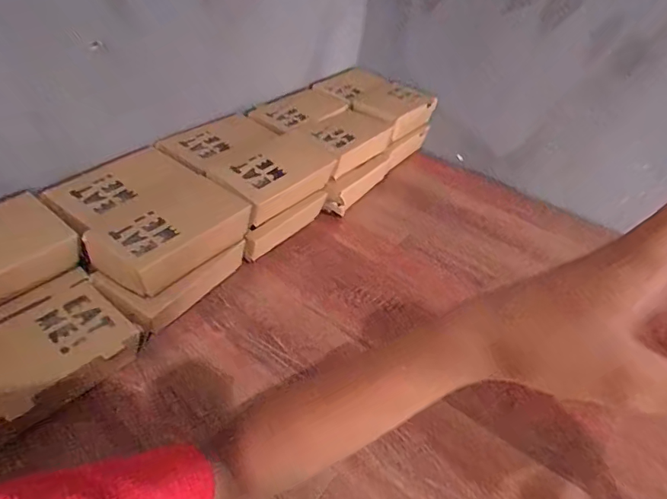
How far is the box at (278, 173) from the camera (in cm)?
59.4
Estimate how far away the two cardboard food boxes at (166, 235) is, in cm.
51.4
